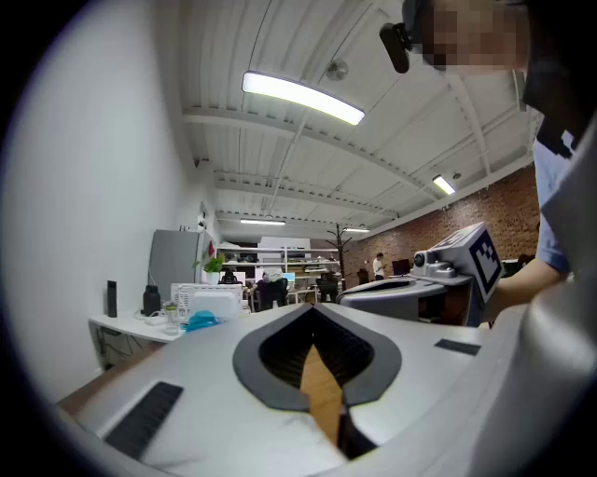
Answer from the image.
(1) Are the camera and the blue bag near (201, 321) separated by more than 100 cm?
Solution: no
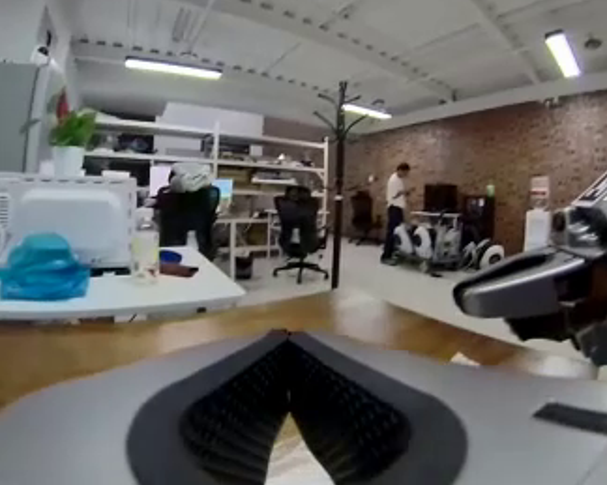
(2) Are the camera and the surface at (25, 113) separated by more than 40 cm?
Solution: yes
